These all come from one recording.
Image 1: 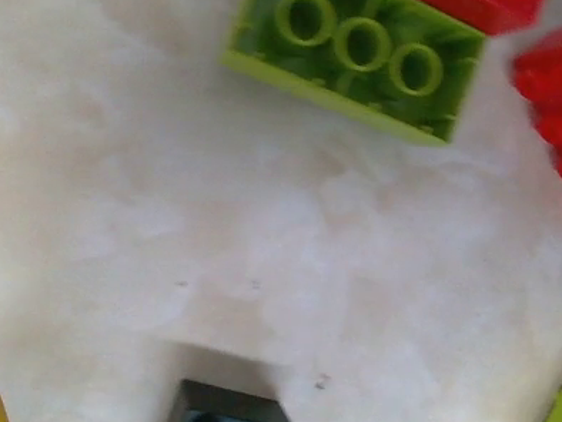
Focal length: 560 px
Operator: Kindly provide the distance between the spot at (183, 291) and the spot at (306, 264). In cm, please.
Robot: 3.7 centimeters
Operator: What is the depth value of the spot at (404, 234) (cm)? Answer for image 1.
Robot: 17.4 centimeters
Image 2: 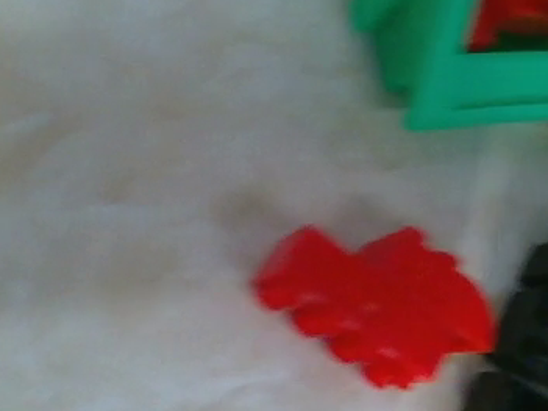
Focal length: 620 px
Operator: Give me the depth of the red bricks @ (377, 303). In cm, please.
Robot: 19.8 centimeters
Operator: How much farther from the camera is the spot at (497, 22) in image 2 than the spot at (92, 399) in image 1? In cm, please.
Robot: 9.3 centimeters
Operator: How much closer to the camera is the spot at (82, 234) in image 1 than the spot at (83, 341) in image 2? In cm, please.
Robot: 4.6 centimeters
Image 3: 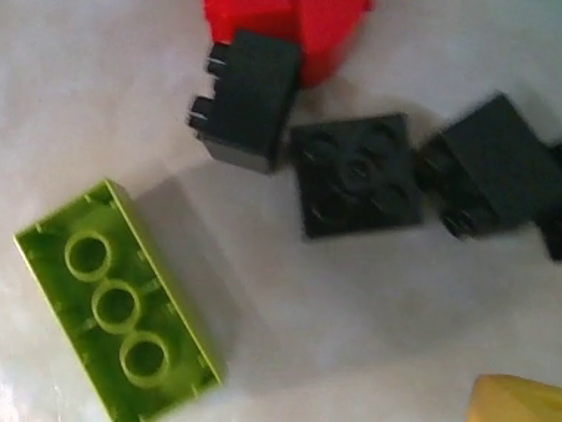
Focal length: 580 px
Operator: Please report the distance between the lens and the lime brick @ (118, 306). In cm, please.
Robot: 16.2 centimeters
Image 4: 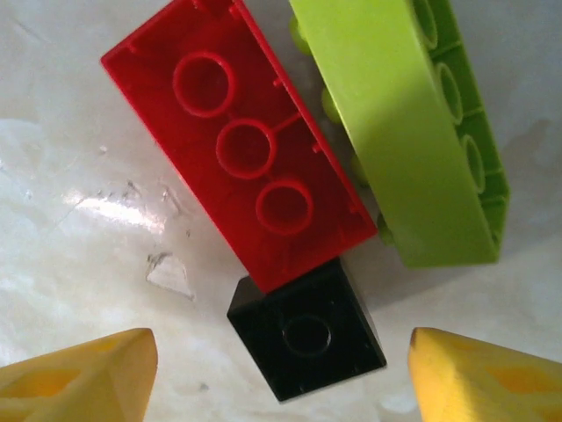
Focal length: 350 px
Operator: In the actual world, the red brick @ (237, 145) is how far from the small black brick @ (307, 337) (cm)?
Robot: 5.2 centimeters
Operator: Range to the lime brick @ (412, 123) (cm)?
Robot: 6.3 centimeters
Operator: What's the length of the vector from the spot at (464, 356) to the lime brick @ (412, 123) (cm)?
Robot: 5.0 centimeters
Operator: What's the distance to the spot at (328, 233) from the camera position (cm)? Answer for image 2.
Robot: 23.4 centimeters
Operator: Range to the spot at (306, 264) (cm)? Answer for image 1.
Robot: 16.7 centimeters
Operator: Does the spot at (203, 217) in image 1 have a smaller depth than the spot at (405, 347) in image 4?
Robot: no
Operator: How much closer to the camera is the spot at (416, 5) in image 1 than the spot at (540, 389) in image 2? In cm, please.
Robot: 8.8 centimeters
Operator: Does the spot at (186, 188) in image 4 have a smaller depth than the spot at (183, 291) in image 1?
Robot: yes
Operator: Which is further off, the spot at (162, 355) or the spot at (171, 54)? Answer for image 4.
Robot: the spot at (162, 355)
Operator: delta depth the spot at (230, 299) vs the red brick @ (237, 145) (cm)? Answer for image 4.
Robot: 3.3 centimeters
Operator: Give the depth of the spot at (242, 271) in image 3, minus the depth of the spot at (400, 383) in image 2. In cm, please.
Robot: -2.7 centimeters
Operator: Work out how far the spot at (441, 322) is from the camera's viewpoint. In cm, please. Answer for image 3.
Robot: 17.7 centimeters
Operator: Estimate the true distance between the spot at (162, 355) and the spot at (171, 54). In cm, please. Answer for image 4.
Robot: 9.8 centimeters
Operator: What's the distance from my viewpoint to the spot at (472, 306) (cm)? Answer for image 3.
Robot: 17.7 centimeters
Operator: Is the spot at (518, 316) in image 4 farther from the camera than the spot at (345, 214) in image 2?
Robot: no
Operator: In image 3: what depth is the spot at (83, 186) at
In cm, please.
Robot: 17.9 centimeters
